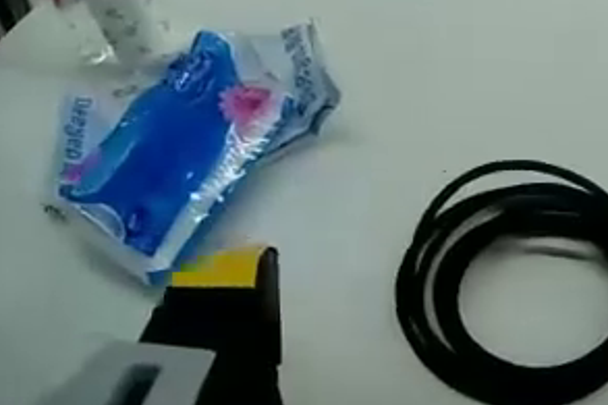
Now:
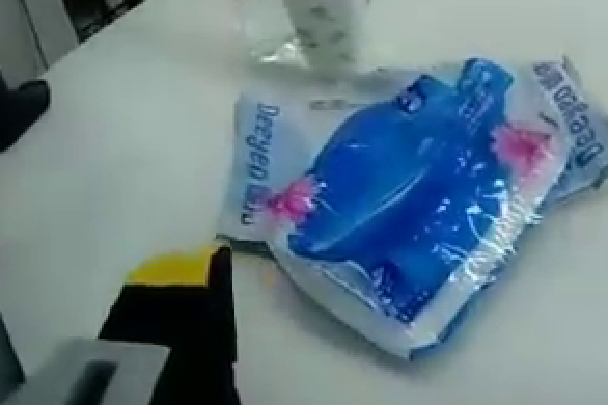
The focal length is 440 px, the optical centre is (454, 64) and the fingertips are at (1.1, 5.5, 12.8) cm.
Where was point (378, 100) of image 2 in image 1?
[159, 81]
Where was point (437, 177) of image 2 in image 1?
[184, 137]
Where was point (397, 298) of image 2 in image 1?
[145, 235]
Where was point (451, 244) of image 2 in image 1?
[186, 189]
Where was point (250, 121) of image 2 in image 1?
[68, 114]
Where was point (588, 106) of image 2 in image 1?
[311, 61]
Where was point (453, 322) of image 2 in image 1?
[183, 250]
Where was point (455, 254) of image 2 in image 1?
[186, 197]
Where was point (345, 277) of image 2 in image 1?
[105, 221]
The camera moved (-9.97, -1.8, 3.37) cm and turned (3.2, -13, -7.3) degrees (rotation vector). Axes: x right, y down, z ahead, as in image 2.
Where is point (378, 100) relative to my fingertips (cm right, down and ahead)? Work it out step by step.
Match in image 1: (159, 81)
Lens distortion: too large to triangulate
Depth ~ 26.9 cm
Right of the camera = (x - centre x) * depth / focal length = (378 - 454) * 26.9 / 440 = -4.6 cm
Down from the camera = (y - centre y) * depth / focal length = (100 - 64) * 26.9 / 440 = 2.2 cm
From the fingertips = (right, down, depth) - fingertips = (-4.6, 2.2, 26.9) - (1.1, 5.5, 12.8) = (-5.7, -3.3, 14.1) cm
Would the fingertips close on that exact spot? no
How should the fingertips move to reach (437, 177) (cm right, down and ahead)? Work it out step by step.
Match in image 1: (184, 137)
Lens distortion: too large to triangulate
Depth ~ 18.1 cm
Right of the camera ~ -0.7 cm
Down from the camera ~ 4.8 cm
From the fingertips = (right, down, depth) - fingertips = (-0.7, 4.8, 18.1) - (1.1, 5.5, 12.8) = (-1.8, -0.7, 5.3) cm
Would the fingertips close on that exact spot? no
